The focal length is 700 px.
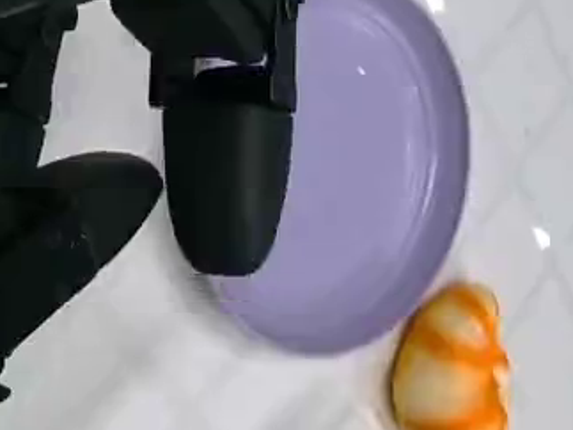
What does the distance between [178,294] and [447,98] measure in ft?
0.637

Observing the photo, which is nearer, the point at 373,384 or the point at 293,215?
the point at 293,215

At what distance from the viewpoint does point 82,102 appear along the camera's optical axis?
0.291m

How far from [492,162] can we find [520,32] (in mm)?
93

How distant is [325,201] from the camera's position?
0.386m

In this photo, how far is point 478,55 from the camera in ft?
1.524

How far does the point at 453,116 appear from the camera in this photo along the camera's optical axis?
1.364 feet

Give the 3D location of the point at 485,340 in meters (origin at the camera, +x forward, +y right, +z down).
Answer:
(0.442, 0.116, 0.073)

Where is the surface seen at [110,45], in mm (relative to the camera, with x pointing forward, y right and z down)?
(295, -77, -74)

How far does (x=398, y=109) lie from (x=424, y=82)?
22 mm

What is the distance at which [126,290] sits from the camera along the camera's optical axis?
1.046 feet

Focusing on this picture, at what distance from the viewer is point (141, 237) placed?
320mm

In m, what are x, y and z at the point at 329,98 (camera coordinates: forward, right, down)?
(0.376, 0.022, -0.063)

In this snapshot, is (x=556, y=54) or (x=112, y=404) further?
(x=556, y=54)

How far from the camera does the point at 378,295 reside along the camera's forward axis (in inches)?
16.26

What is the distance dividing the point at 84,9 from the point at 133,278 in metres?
0.123

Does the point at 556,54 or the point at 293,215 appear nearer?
the point at 293,215

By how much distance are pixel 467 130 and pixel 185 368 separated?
0.209 metres

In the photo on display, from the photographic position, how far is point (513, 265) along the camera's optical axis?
519 millimetres

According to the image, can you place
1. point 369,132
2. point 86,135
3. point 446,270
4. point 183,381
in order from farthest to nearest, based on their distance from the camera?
point 446,270
point 369,132
point 183,381
point 86,135

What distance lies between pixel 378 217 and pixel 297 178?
67mm

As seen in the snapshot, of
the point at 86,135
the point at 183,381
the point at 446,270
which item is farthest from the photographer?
the point at 446,270

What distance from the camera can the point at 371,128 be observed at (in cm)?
40.0
